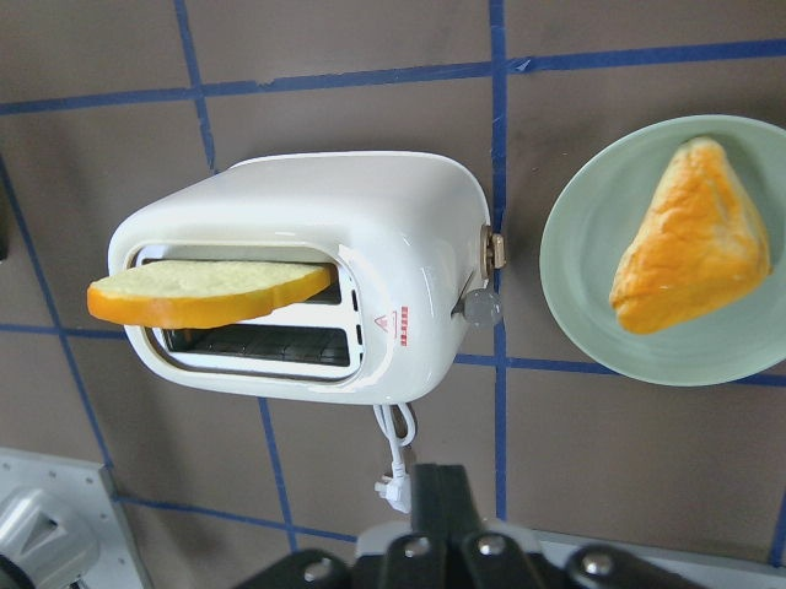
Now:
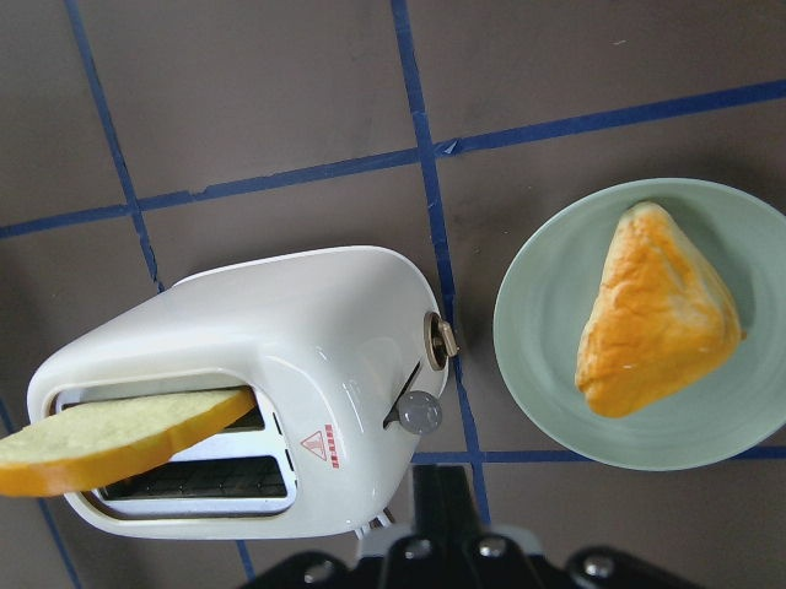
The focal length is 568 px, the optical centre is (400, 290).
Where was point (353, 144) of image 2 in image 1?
[428, 50]
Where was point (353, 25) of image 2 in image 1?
out of view
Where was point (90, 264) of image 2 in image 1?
[146, 145]
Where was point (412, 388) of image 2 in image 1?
[470, 288]
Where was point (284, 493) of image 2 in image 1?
[346, 363]
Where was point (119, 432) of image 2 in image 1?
[226, 287]
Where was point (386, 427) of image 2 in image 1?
[452, 317]
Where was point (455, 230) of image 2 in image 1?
[515, 146]
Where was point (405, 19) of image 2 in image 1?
out of view
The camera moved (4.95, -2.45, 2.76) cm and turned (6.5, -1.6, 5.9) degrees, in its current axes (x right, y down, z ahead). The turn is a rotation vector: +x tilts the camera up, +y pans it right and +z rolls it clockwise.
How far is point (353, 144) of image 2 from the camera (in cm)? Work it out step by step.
In image 1: (428, 50)
Lens distortion: small
With the camera's turn undone = (428, 50) rotated by (-6.5, 1.6, -5.9) degrees = (422, 120)
Shift in x = 422 − 353 = 69 px
Pixels from centre = 422 − 400 = 22 px
Depth = (focal length × move right − pixels from centre × move ahead) ÷ shift = (568 × 4.95 − 22 × 2.76) ÷ 69 = (2811.6 − 60.72) ÷ 69 = 2750.88 ÷ 69 = 39.9 cm
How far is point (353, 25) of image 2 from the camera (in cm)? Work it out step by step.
In image 1: out of view, so can't triangulate
Estimated depth ≈ 36.9 cm
